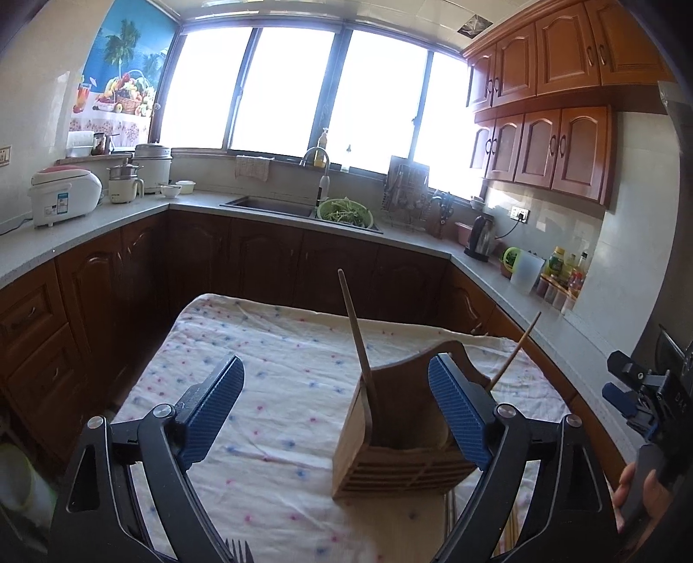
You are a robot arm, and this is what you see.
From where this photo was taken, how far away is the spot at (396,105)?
I'd say 155.1 centimetres.
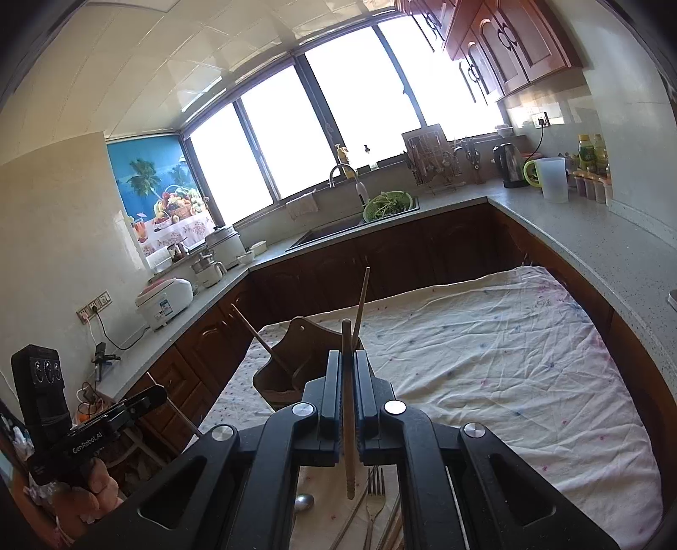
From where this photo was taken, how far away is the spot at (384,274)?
I'd say 137.0 centimetres.
